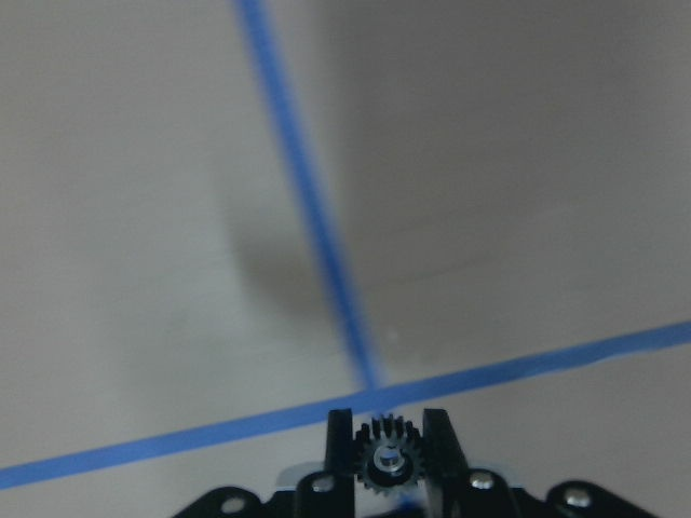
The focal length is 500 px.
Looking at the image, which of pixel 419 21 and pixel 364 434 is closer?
pixel 364 434

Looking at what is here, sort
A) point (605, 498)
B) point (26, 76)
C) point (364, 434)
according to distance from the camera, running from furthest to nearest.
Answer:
1. point (26, 76)
2. point (364, 434)
3. point (605, 498)

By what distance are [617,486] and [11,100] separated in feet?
0.984

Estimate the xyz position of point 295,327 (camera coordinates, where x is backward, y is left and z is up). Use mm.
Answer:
(-207, 22, -27)

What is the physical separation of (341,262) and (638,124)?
0.419 ft

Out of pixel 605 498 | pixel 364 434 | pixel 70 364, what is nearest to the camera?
pixel 605 498

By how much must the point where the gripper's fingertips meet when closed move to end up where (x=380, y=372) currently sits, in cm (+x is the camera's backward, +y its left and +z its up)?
(-5.2, -0.1, 1.0)

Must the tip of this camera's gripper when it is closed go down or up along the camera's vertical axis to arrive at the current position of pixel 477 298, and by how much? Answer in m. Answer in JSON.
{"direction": "up", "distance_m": 0.042}

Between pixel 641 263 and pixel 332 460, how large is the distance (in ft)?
0.518

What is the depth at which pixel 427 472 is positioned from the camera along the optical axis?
0.123m

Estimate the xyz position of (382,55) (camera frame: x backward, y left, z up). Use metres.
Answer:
(-0.185, -0.013, 0.076)

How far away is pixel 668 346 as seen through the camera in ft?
0.707

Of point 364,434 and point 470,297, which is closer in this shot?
point 364,434

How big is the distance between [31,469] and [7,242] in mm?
101

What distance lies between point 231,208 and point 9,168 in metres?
0.084

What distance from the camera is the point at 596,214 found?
0.661ft

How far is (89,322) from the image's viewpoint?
203 millimetres

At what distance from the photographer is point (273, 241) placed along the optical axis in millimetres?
199

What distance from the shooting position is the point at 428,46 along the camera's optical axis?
0.185 m

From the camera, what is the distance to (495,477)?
0.112 metres

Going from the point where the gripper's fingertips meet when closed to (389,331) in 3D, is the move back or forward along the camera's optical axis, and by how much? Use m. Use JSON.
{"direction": "forward", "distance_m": 0.048}

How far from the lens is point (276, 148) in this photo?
191 millimetres

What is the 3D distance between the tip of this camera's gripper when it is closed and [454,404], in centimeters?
6.6

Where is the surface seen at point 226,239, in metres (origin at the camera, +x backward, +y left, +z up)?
(-0.198, 0.048, 0.009)

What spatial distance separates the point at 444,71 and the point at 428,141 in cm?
2.6

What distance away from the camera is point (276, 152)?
0.627 ft

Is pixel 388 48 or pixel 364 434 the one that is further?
pixel 388 48
